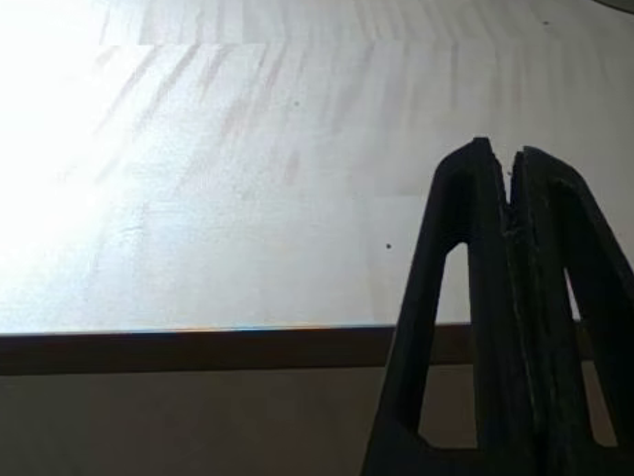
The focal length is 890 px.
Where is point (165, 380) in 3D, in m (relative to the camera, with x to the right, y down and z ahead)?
(-0.049, 0.047, 0.306)

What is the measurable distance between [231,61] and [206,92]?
0.030m

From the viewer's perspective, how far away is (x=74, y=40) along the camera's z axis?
46.0cm

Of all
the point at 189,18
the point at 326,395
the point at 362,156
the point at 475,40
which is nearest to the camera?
the point at 326,395

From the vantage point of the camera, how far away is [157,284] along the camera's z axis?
1.032ft

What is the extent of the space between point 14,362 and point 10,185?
0.292ft

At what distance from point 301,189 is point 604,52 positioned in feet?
0.571

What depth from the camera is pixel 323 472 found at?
333mm

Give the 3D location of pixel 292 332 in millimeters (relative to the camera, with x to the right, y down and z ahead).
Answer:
(-7, 30, 291)

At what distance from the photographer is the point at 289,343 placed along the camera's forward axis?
0.962 feet

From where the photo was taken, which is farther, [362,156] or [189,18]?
[189,18]

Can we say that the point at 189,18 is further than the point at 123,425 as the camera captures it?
Yes

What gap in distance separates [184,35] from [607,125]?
0.218 m

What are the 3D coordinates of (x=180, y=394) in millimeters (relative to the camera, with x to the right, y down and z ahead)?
(-44, 52, 309)

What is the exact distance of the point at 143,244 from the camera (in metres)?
0.331

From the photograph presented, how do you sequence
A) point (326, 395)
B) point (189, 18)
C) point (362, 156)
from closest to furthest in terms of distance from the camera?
point (326, 395)
point (362, 156)
point (189, 18)

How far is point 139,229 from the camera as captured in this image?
338mm

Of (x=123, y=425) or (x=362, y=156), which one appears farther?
(x=362, y=156)

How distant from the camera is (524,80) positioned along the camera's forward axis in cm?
39.9

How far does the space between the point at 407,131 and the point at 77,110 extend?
147 mm

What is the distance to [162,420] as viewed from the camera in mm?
318

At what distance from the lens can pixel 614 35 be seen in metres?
0.428

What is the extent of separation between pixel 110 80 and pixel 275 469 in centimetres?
19.9
